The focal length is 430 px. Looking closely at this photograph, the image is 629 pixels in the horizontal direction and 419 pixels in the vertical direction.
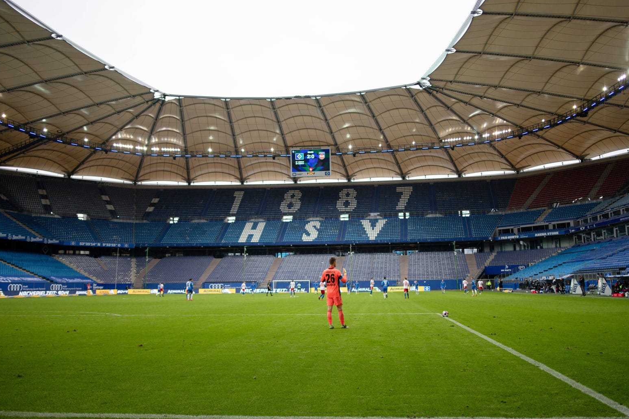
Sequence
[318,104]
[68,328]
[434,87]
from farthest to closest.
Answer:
1. [318,104]
2. [434,87]
3. [68,328]

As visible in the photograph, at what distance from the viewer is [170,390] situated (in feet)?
18.2

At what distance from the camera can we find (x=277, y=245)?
66749 mm

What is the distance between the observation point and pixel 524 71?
32.5 m

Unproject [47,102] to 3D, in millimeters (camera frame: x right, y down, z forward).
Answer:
(-24464, -9888, 40377)

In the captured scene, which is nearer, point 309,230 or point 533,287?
point 533,287

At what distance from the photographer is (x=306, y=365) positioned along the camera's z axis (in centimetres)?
693

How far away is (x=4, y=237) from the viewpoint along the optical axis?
51.2 m

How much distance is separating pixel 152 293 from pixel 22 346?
1928 inches

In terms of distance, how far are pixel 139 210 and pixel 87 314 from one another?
183ft

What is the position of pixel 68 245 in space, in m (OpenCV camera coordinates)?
(-33.43, 4.83, 60.20)

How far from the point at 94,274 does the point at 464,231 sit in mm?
51887

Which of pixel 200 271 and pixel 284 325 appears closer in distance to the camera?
pixel 284 325

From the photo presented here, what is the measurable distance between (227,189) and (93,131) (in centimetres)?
2710

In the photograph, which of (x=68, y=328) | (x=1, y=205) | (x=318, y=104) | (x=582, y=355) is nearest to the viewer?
(x=582, y=355)

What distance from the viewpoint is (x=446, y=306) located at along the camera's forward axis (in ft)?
71.7

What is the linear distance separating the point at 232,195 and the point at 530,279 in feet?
155

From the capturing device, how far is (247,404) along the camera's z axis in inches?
190

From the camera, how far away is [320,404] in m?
4.77

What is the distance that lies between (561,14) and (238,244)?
5130 cm

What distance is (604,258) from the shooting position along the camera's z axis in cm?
4084

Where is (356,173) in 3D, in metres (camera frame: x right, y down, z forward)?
(6.60, -5.59, 66.84)

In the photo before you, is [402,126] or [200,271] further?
[200,271]
